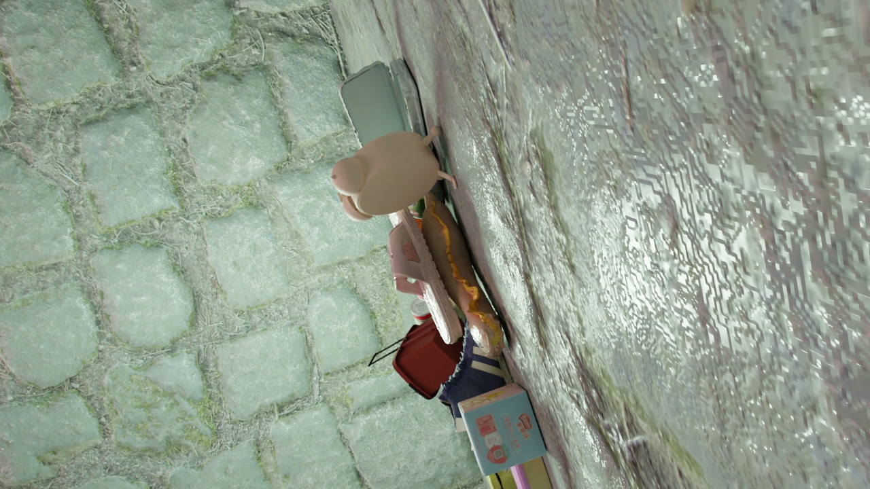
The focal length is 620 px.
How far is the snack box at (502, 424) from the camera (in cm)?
88.8
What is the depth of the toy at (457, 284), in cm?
92.3
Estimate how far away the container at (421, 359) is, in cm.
128.2
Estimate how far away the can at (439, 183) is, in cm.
100.2
